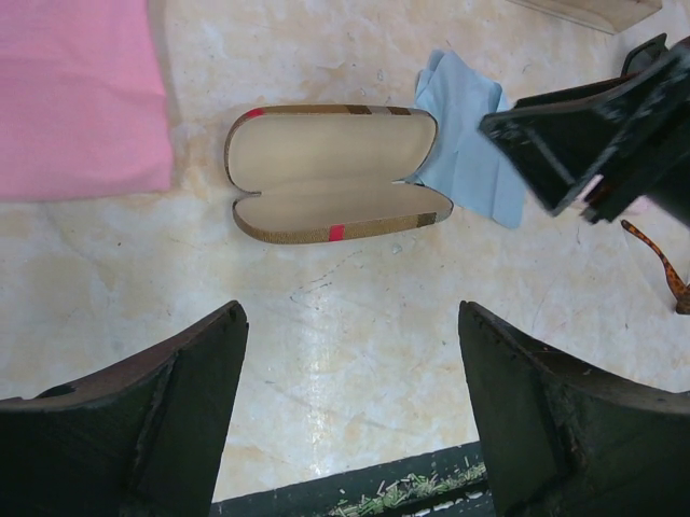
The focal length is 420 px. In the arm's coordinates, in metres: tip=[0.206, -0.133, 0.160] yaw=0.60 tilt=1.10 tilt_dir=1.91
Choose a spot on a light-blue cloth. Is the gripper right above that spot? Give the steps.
Light-blue cloth: pixel (466, 167)
Going straight down, the gripper lands at: (254, 321)
Gap right in the picture ≈ 0.187 m
Gap up in the picture ≈ 0.140 m
Picture right, in the arm's axes = (cos(yaw), sin(yaw)) = (cos(0.60), sin(0.60)) = (0.825, 0.565)
Picture up, in the arm's axes = (-sin(yaw), cos(yaw)) = (-0.565, 0.825)
Move = gap right · picture right + gap up · picture up = 0.187 · (0.825, 0.565) + 0.140 · (-0.565, 0.825) = (0.075, 0.221) m
Target = tip + move = (0.206, -0.133) + (0.075, 0.221) = (0.281, 0.088) m
Length of the move = √(0.075² + 0.221²) = 0.233 m
Lined up (within 0.02 m)? 0.233 ≥ 0.02, so no
